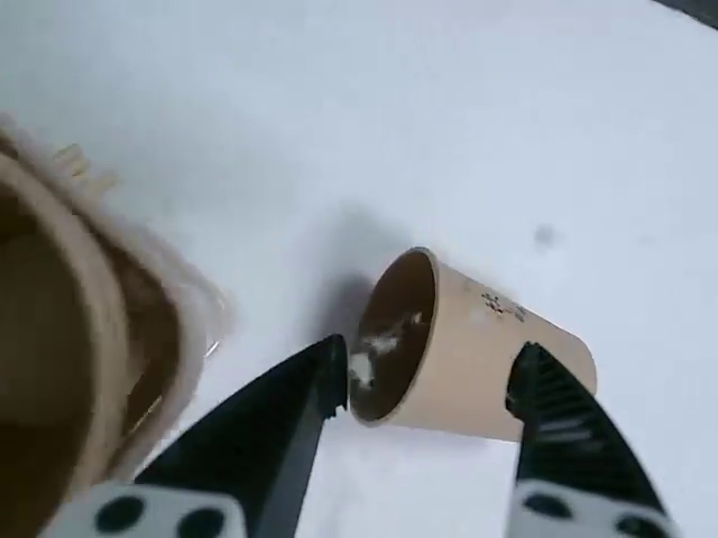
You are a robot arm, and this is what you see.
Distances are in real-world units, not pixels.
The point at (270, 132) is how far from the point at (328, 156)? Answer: Around 2.9 cm.
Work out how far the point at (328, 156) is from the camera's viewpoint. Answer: Around 24.6 cm.
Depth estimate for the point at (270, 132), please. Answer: Around 24.0 cm.
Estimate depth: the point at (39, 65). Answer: Around 21.8 cm.
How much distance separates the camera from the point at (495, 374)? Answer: Around 19.5 cm.
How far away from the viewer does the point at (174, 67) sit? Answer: Around 23.1 cm.
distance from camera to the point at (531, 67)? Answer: Around 27.2 cm.
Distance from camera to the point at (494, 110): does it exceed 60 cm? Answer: No.
